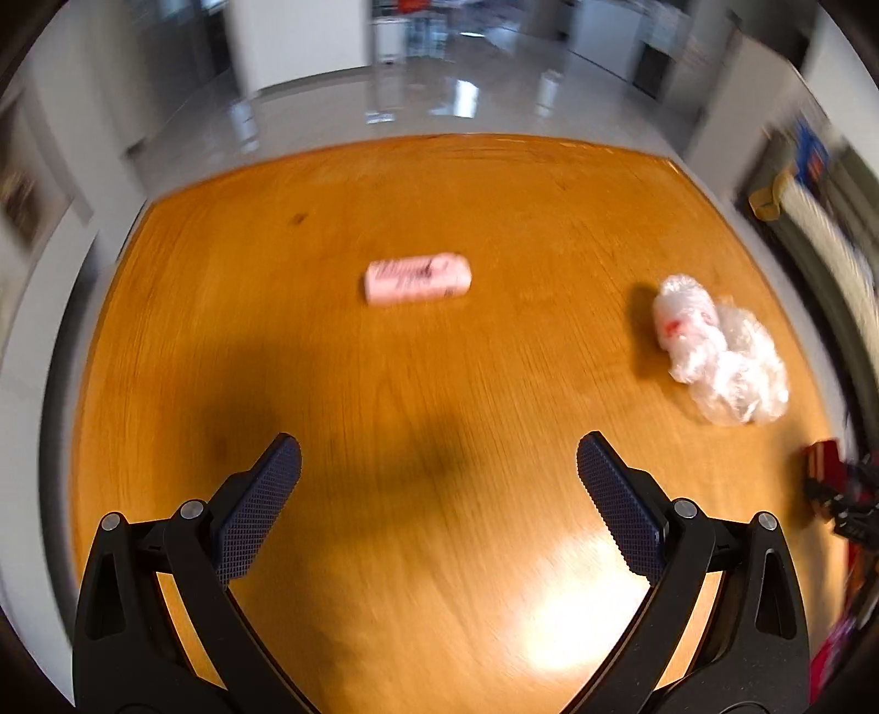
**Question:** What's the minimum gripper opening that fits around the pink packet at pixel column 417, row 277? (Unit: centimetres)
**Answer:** 2.9 centimetres

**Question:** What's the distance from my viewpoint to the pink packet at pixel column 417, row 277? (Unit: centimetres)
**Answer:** 20.6 centimetres

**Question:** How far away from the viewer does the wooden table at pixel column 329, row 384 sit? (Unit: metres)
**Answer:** 0.185 metres

